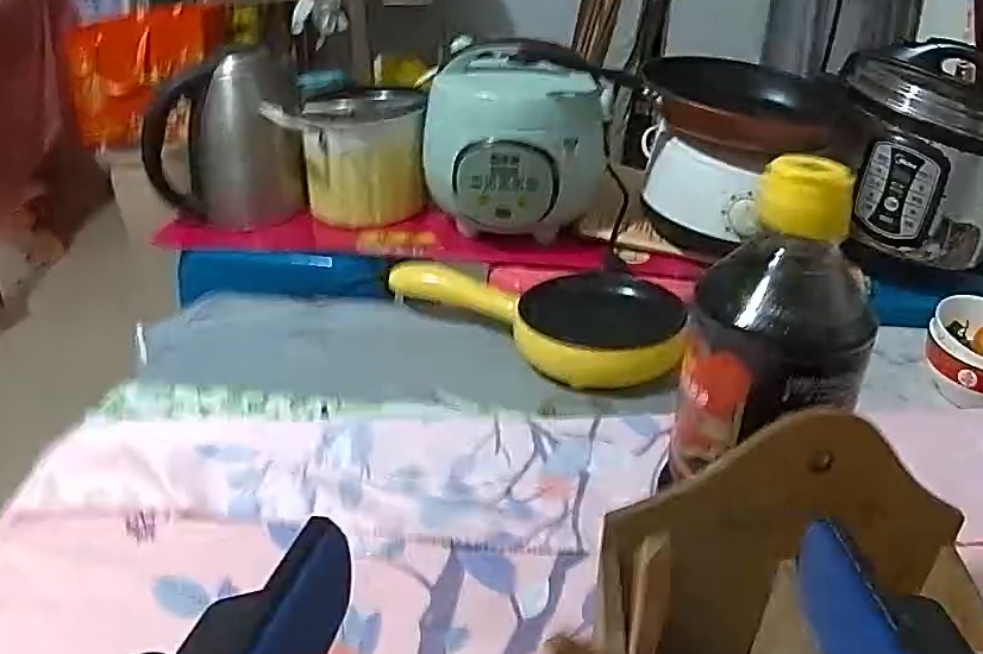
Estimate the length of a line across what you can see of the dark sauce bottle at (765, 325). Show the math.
True size ≈ 7.2 cm
Edges: (689, 312), (873, 345)
Size in the image = √((873 - 689)² + (345 - 312)²) = 187 px
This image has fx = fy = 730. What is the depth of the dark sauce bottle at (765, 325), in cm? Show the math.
Depth = focal length × true size / size in the image = 730 × 7.2 / 187 = 28.1 cm
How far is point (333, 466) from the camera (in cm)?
46.6
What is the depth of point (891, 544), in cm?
25.9
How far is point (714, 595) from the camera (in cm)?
26.5
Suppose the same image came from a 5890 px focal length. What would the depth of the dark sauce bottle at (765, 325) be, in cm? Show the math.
Depth = focal length × true size / size in the image = 5890 × 7.2 / 187 = 226.8 cm
